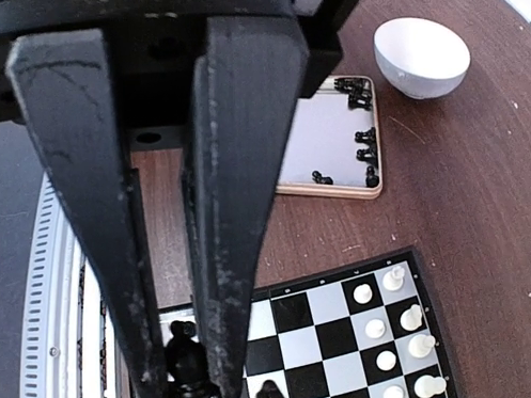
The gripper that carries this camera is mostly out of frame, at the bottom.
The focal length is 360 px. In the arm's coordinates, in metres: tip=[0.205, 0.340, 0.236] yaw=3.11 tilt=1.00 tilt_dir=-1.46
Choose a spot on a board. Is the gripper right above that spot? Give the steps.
Board: pixel (309, 346)
Spot straight below the gripper: (219, 396)
Gap right in the image: about 0.031 m
Gap up in the image: about 0.045 m
Image right, in the arm's axes = (cos(yaw), sin(yaw)) = (cos(3.11), sin(3.11)) = (-1.000, 0.032)
Image up, in the arm's axes = (-sin(yaw), cos(yaw)) = (-0.032, -1.000)
Move = gap right * image right + gap up * image up = 0.031 * (-1.000, 0.032) + 0.045 * (-0.032, -1.000) = (-0.032, -0.044) m
New position = tip + move = (0.205, 0.340) + (-0.032, -0.044) = (0.173, 0.296) m
Length of the move = sqrt((-0.032)^2 + (-0.044)^2) = 0.054 m
Lined up (within 0.02 m)? 0.054 >= 0.02, so no
